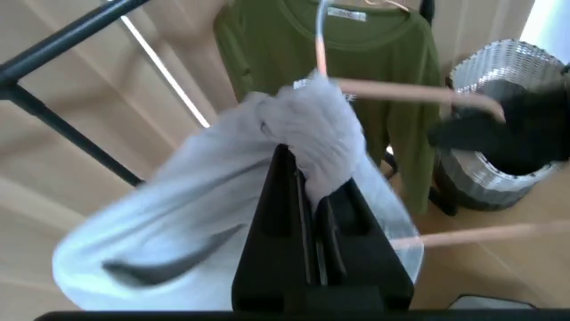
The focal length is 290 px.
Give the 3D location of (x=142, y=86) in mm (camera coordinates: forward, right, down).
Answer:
(673, -324, -178)

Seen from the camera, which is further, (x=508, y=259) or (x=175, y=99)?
(x=508, y=259)

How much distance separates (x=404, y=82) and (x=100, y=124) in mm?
697

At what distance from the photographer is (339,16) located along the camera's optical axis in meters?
0.549

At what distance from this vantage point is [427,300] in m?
1.022

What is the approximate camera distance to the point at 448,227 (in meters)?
1.122

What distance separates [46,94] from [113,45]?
6.89 inches

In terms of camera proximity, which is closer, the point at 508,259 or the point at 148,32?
the point at 148,32

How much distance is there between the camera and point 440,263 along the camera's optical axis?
1.067 m

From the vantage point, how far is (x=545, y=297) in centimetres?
92.7

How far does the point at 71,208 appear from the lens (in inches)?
31.14

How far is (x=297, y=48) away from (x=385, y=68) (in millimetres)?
206

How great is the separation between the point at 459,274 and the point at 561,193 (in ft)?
1.642

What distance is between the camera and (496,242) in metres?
1.045

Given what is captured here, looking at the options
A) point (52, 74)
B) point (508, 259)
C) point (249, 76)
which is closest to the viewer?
point (52, 74)

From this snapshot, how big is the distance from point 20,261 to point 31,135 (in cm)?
41.5

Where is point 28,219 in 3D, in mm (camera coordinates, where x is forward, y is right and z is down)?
(744, -654, 149)

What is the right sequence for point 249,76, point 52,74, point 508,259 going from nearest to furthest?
point 52,74
point 249,76
point 508,259

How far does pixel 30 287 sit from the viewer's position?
87.6cm

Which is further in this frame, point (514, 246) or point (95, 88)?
point (514, 246)

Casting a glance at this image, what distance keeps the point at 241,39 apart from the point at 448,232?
3.385 feet

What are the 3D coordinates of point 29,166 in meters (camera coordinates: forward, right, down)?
(0.669, -0.585, 0.009)

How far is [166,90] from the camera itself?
711mm
